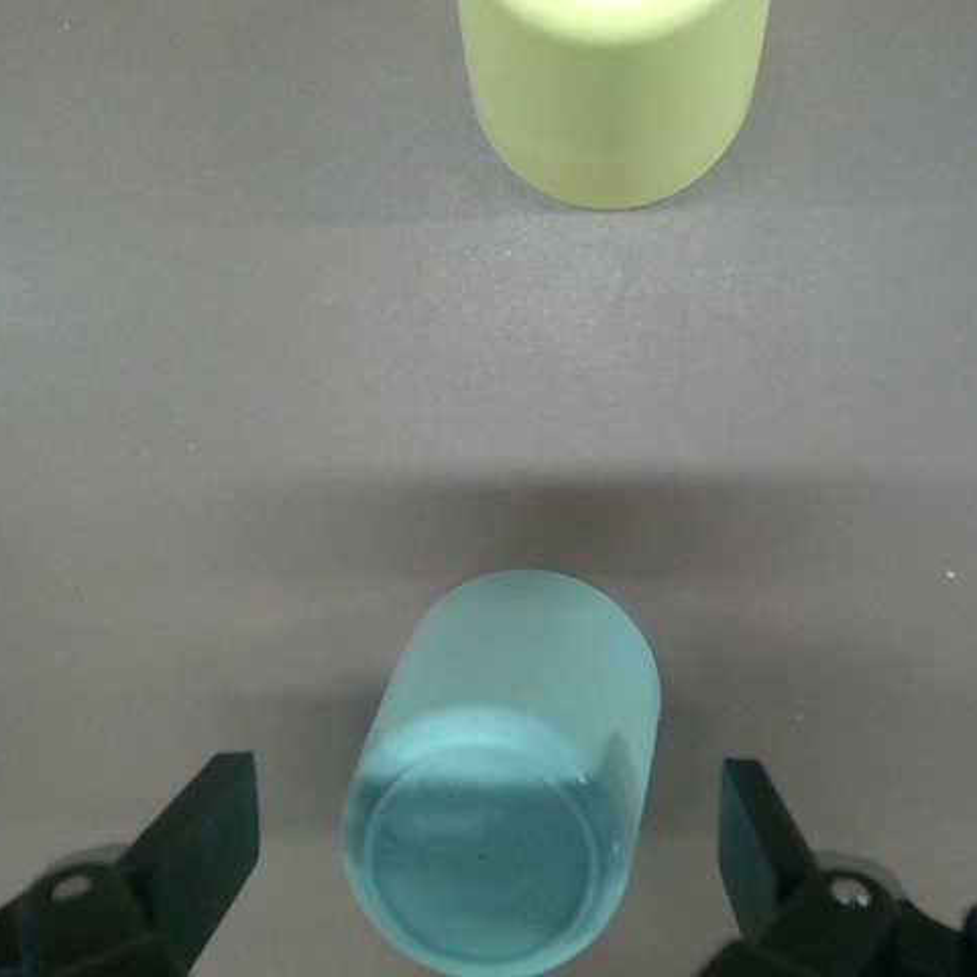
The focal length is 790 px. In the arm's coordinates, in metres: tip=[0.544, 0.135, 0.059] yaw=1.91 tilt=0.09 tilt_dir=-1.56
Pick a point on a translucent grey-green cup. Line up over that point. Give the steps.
Translucent grey-green cup: pixel (503, 788)
Going straight down, the gripper lands at: (496, 778)
Offset right in the image ≈ 0.005 m
Offset up in the image ≈ 0.008 m
Image right, in the arm's axes = (cos(yaw), sin(yaw)) = (cos(1.91), sin(1.91)) = (-0.333, 0.943)
Image up, in the arm's axes = (-sin(yaw), cos(yaw)) = (-0.943, -0.333)
Move = offset right × image right + offset up × image up = 0.005 × (-0.333, 0.943) + 0.008 × (-0.943, -0.333) = (-0.009, 0.002) m
Goal = tip + move = (0.544, 0.135) + (-0.009, 0.002) = (0.535, 0.137) m
Length of the move = √((-0.009)² + 0.002²) = 0.009 m
Lined up before the move (within 0.02 m)? 0.009 < 0.02, so yes
